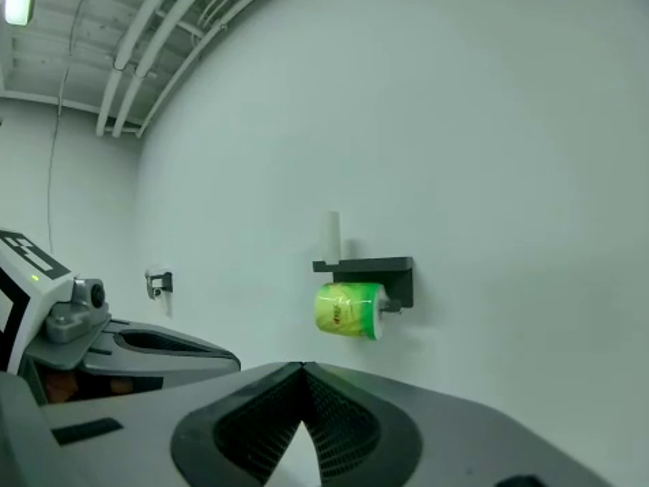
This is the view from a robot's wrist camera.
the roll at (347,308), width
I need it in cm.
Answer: 10.3
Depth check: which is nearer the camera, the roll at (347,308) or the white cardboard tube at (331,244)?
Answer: roll
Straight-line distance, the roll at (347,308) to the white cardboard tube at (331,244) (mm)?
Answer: 122
